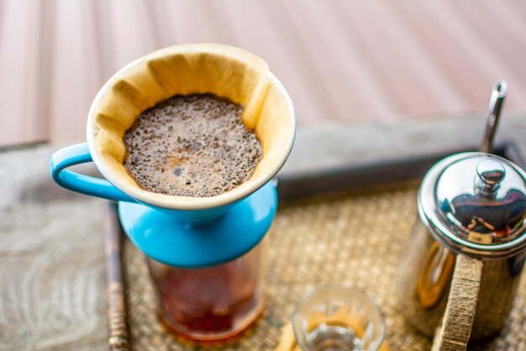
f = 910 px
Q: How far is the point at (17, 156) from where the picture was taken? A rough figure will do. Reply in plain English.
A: From the viewpoint of this photo, the point at (17, 156) is 67 centimetres away.
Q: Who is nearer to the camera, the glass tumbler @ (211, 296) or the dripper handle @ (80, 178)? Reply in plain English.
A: Comparing the glass tumbler @ (211, 296) and the dripper handle @ (80, 178), the smaller distance from the camera belongs to the dripper handle.
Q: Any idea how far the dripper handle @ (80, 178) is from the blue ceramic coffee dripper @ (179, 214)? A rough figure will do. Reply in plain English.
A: The actual distance between the dripper handle @ (80, 178) and the blue ceramic coffee dripper @ (179, 214) is close to 6 centimetres.
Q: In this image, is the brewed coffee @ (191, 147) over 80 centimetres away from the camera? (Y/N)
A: N
